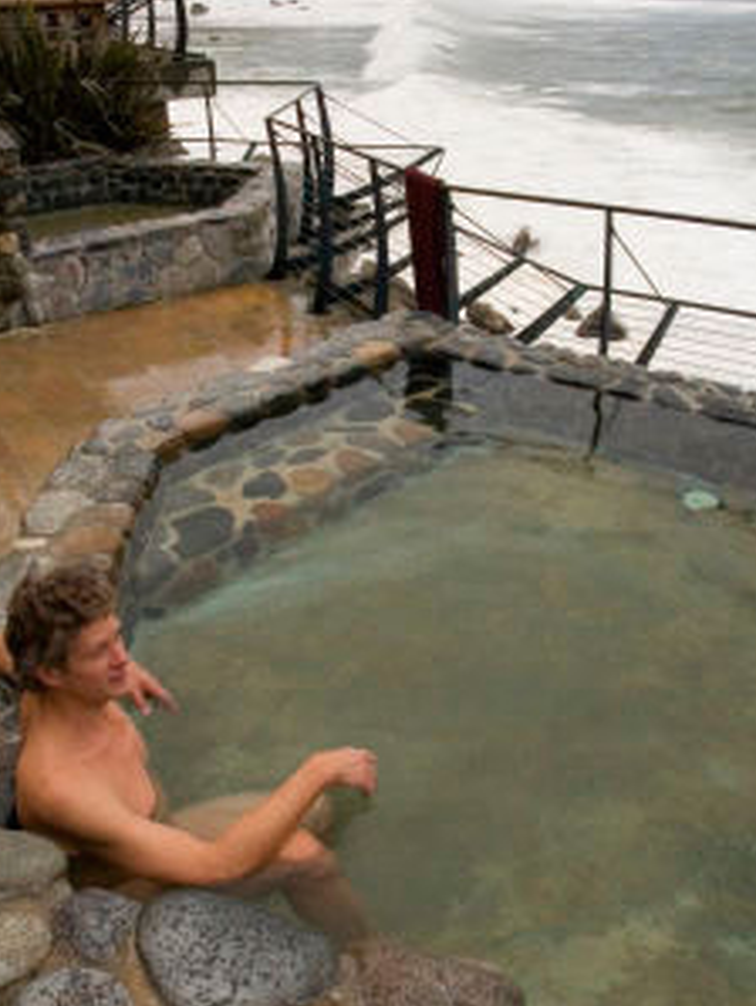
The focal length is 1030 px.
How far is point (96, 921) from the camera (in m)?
2.149
